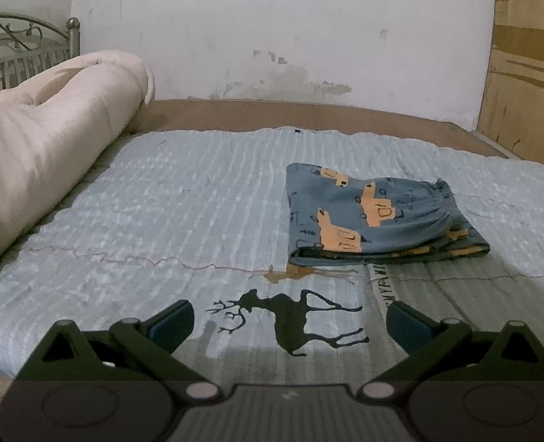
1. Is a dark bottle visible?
Nope
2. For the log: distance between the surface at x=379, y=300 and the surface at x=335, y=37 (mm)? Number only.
1364
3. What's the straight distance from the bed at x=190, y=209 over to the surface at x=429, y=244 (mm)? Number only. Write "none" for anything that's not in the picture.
283
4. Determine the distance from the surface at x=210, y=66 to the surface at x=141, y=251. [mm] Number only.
1326
